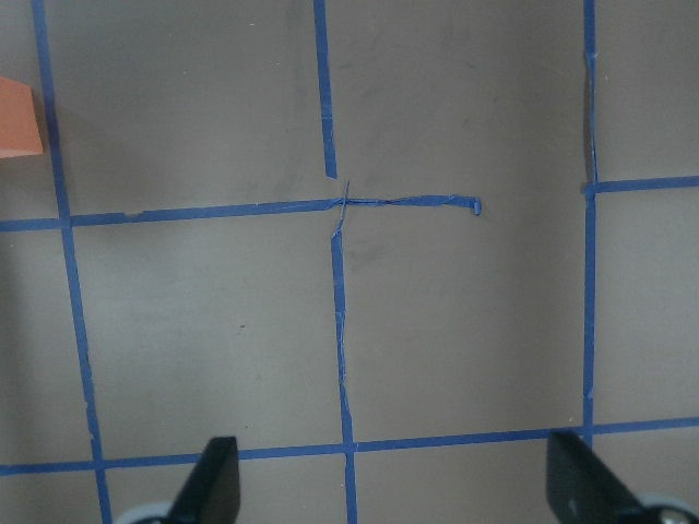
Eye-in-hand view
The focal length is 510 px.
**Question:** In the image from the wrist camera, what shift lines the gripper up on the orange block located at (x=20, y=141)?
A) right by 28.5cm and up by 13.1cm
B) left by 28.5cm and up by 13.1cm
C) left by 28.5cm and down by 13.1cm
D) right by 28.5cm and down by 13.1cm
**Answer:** B

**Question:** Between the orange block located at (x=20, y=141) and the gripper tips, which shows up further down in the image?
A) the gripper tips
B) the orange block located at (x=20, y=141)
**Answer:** A

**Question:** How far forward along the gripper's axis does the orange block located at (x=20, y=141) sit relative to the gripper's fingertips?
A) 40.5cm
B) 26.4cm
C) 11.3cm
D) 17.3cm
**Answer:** B

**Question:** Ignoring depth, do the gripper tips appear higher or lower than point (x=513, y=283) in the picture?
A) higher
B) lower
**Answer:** B

